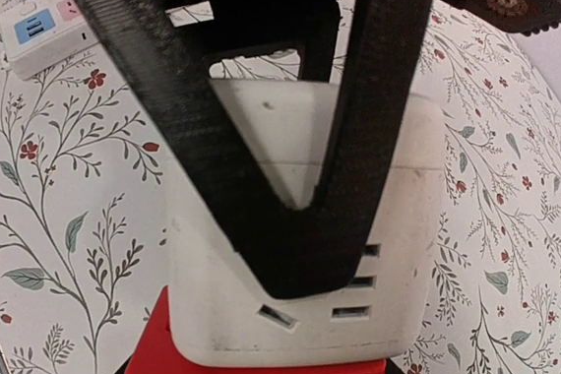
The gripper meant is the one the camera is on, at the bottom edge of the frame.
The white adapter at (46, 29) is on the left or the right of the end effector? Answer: The white adapter at (46, 29)? left.
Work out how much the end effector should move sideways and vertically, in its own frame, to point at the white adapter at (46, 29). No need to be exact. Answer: It's 168 millimeters left and 115 millimeters up in the gripper's frame.
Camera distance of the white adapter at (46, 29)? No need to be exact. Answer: 218 millimeters, roughly.
